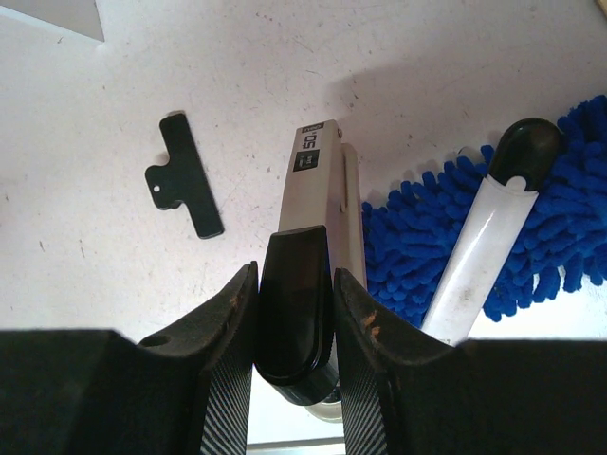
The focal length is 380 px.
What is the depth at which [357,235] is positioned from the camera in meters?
0.19

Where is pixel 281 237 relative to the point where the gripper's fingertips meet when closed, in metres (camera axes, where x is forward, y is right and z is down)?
(0.001, -0.007, -0.015)

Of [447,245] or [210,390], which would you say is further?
[447,245]

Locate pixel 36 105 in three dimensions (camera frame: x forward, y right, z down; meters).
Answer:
(0.350, -0.250, -0.118)

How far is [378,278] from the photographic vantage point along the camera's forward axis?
0.23m

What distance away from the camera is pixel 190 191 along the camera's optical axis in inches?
11.67

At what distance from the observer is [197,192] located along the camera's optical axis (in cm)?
29.7

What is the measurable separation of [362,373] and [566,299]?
20.4cm

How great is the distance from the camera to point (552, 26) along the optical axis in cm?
20.8

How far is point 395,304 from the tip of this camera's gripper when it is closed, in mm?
100

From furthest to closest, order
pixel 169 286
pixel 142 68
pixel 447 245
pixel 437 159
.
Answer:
1. pixel 169 286
2. pixel 142 68
3. pixel 437 159
4. pixel 447 245

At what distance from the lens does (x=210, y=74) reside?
0.28 m

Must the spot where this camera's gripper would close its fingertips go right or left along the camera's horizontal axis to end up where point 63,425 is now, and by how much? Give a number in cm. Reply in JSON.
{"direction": "left", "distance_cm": 1.9}

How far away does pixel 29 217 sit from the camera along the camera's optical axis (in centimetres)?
38.0

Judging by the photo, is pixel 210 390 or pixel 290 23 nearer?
pixel 210 390

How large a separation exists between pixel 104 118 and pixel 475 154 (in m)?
0.30

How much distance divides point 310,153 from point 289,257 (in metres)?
0.07

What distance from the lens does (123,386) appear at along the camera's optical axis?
43mm

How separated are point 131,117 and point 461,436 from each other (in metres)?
0.34

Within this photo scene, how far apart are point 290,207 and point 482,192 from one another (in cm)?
10.4

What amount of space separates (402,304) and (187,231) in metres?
0.19

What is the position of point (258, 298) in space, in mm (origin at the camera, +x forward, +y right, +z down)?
(137, -16, 24)

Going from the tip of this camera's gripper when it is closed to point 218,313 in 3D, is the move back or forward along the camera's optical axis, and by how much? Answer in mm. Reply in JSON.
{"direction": "back", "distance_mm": 55}

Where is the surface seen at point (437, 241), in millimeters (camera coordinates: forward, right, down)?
(218, 79, 6)

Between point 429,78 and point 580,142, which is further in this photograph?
point 429,78

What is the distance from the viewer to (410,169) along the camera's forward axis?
0.25 metres

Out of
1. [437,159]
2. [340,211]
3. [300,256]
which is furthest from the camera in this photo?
[437,159]
